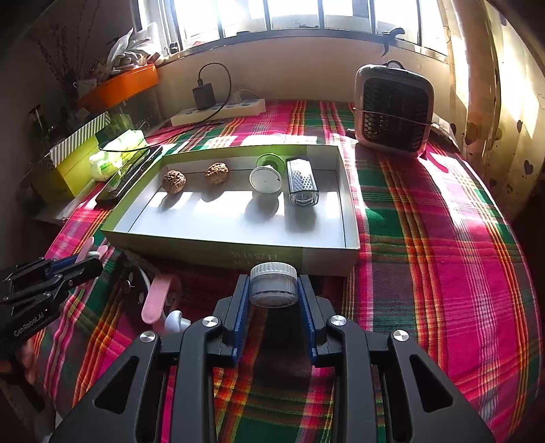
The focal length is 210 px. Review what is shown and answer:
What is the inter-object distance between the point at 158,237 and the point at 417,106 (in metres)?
0.335

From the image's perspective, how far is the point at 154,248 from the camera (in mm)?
166

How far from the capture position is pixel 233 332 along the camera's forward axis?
73 mm

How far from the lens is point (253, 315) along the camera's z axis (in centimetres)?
14.1

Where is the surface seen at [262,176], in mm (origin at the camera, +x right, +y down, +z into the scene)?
(-8, -53, 209)

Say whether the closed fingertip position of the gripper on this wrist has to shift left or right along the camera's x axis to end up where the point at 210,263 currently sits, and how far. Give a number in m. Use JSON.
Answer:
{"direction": "left", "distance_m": 0.050}

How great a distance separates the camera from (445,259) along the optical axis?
14.5 cm

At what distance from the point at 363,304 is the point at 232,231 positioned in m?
0.130

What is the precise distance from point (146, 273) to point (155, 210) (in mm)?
106

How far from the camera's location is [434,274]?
5.43 inches

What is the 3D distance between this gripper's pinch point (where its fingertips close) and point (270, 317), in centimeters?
2.8

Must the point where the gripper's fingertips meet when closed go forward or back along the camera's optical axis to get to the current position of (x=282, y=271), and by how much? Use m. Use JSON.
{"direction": "back", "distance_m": 0.019}

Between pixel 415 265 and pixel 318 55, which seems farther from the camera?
pixel 318 55

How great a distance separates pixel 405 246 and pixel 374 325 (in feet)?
0.268

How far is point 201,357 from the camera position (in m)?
0.059

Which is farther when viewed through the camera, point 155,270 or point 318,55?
point 318,55

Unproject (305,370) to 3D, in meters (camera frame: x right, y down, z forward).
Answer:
(0.022, 0.090, 0.110)

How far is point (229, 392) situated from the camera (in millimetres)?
103

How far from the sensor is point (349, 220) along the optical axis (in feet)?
0.547

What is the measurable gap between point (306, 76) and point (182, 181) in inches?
18.02

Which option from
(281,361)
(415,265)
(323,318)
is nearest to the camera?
(323,318)

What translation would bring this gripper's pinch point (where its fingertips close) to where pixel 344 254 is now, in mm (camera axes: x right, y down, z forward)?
(47, -20, 2)

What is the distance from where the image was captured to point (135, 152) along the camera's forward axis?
35.9cm

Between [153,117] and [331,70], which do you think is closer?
[331,70]

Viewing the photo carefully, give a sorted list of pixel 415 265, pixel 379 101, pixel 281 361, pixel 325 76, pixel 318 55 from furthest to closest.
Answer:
pixel 325 76 → pixel 318 55 → pixel 379 101 → pixel 415 265 → pixel 281 361

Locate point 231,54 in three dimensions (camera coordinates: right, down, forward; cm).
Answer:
(-11.2, -48.7, 42.9)

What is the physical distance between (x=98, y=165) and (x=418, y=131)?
560 mm
